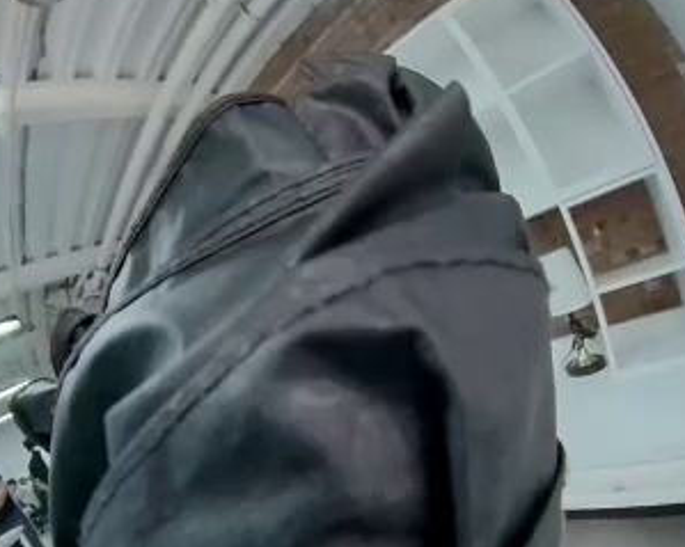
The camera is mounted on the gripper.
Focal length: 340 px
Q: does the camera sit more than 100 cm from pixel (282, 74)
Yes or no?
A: Yes
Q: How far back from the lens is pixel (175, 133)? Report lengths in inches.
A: 71.9 in
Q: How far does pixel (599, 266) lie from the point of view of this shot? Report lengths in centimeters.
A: 108.3 cm
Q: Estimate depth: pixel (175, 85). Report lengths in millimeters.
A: 1528 mm
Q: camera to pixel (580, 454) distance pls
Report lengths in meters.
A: 0.615 m
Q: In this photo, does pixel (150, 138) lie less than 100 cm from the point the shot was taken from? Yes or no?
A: No
